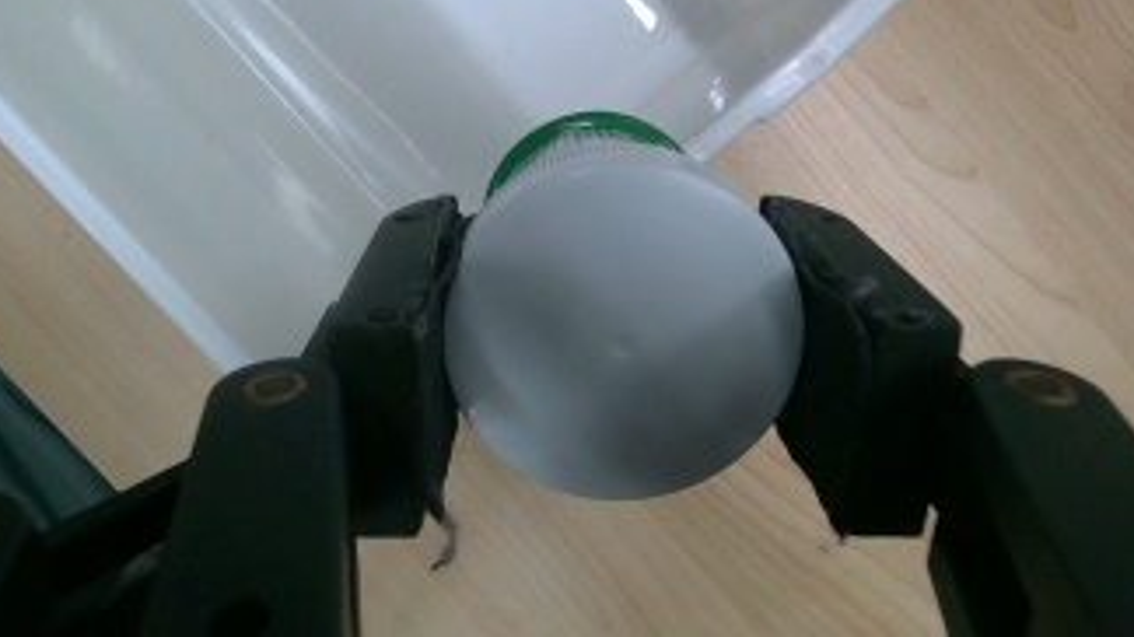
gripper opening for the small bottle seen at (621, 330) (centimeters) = 4.0
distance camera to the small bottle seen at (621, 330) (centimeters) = 8.4
